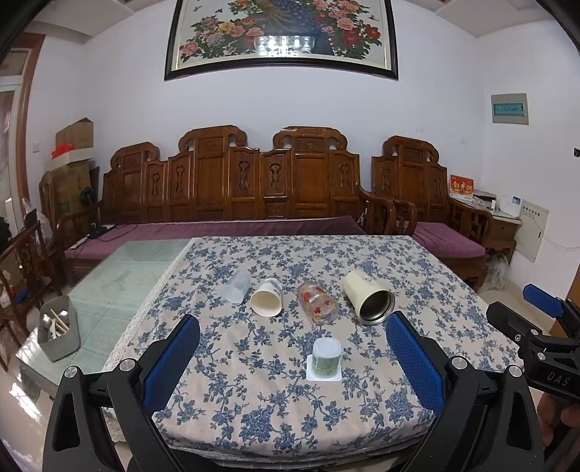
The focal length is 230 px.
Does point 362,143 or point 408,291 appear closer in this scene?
point 408,291

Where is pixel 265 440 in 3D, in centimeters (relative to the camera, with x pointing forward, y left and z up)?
(23.6, 3.7, -29.1)

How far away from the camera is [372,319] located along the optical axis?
0.49 metres

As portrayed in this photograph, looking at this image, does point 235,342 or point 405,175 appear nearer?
point 235,342

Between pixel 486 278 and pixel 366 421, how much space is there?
171.9cm

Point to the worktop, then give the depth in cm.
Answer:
(370,390), 31.6 cm

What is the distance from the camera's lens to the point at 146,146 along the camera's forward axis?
1.50m

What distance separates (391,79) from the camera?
55.18 inches

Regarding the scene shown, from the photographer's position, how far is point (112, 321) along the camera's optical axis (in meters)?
0.44

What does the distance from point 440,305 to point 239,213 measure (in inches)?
53.93

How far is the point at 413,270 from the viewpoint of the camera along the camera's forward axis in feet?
2.33

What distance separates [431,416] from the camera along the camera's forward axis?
241 mm

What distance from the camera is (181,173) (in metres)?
1.56

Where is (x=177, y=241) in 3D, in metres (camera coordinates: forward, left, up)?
(0.932, 0.490, -0.017)

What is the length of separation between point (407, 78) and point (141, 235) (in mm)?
2319

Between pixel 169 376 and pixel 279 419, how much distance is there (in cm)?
30.1

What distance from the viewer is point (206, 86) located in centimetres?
141.4

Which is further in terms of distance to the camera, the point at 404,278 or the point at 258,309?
the point at 404,278

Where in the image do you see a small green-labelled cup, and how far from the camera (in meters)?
(326, 358), 0.330 meters
